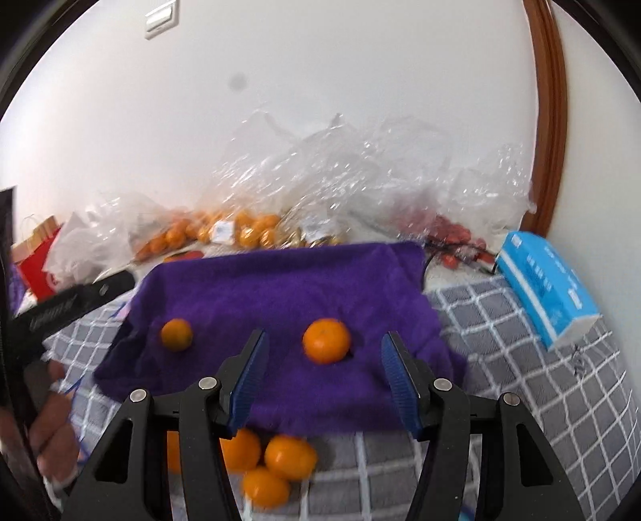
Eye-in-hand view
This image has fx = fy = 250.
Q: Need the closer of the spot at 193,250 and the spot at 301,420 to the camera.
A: The spot at 301,420.
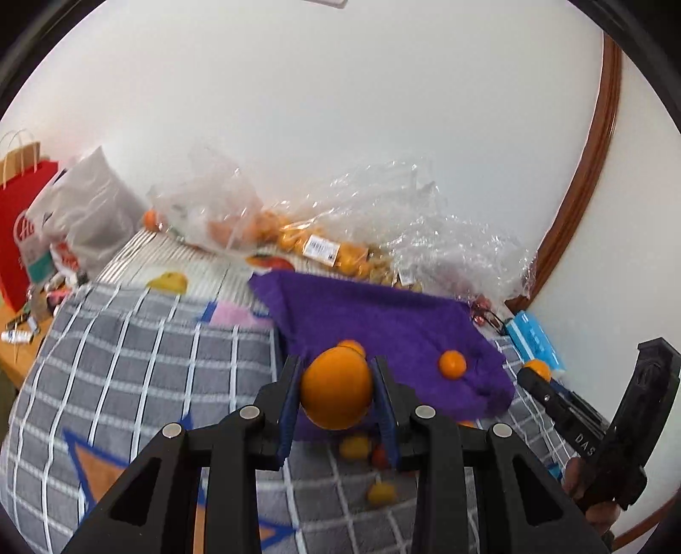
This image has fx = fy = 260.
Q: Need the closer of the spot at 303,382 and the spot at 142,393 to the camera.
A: The spot at 303,382.
